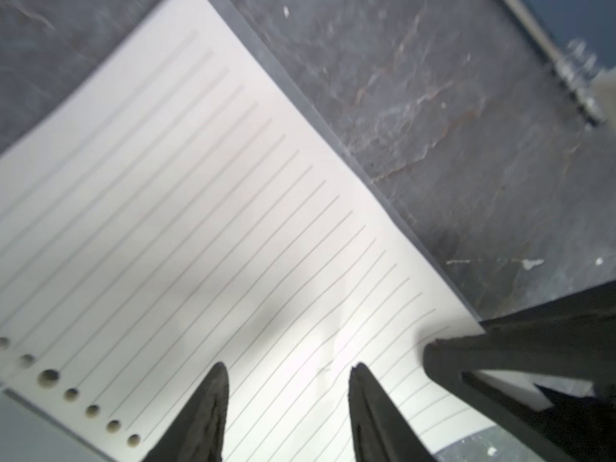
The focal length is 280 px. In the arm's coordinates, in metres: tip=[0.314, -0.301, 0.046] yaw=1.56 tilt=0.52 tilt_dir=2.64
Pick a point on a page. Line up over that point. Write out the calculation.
Page: pixel (172, 236)
Going straight down, the gripper lands at: (272, 331)
Error right in the image ~ -0.041 m
Error up in the image ~ 0.042 m
Image right, in the arm's axes = (cos(yaw), sin(yaw)) = (cos(1.56), sin(1.56)) = (0.011, 1.000)
Image up, in the arm's axes = (-sin(yaw), cos(yaw)) = (-1.000, 0.011)
Move = error right * image right + error up * image up = -0.041 * (0.011, 1.000) + 0.042 * (-1.000, 0.011) = (-0.042, -0.041) m
Target = tip + move = (0.314, -0.301) + (-0.042, -0.041) = (0.272, -0.342) m
Length of the move = sqrt((-0.042)**2 + (-0.041)**2) = 0.059 m
Lined up before moving (within 0.02 m)? 0.059 >= 0.02, so no
